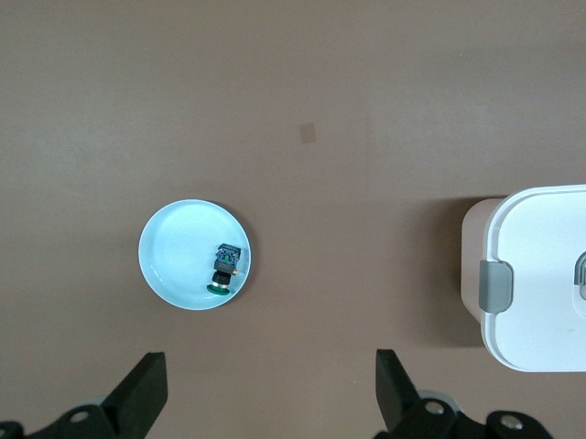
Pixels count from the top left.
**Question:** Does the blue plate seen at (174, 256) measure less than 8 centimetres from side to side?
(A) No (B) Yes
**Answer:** A

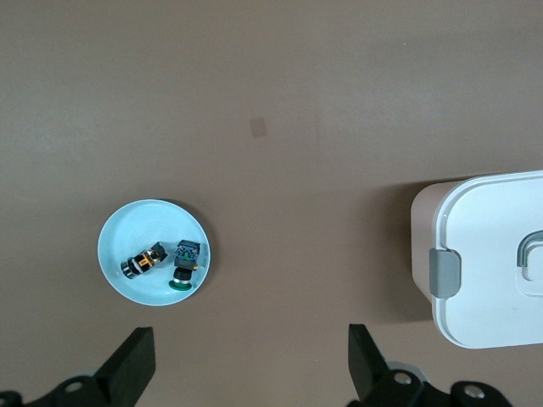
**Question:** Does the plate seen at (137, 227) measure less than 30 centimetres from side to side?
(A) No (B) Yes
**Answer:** B

